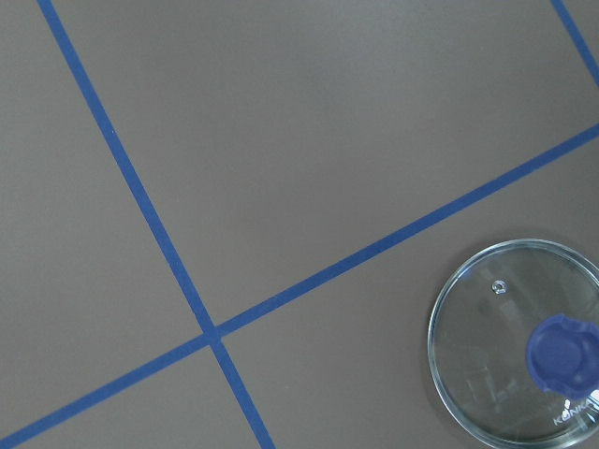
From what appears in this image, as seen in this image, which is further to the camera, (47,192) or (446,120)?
(446,120)

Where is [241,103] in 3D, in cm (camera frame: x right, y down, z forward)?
(-4.9, -10.4, 36.6)

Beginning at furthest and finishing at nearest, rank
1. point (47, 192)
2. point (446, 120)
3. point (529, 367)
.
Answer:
point (446, 120), point (47, 192), point (529, 367)

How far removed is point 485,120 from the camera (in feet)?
1.243

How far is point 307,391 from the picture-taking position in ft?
1.153

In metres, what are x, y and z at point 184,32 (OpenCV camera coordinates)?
(-0.097, -0.164, 0.368)

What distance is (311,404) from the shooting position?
0.351 m

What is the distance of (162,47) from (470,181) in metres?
0.285

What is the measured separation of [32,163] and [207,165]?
0.141 metres

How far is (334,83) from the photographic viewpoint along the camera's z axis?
1.223ft

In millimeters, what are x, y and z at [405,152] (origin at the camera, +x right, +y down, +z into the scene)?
(91, -64, 372)

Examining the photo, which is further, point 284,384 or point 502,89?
point 502,89

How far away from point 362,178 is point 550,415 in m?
0.253

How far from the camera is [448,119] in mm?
377

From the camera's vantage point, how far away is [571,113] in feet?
1.262

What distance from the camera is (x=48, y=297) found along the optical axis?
1.129 ft

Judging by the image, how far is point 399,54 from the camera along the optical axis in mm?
378

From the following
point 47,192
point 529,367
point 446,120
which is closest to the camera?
point 529,367

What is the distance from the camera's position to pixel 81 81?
14.13 inches

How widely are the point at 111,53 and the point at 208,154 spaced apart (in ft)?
0.385

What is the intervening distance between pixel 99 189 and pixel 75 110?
69 mm

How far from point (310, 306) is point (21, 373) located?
0.764 feet
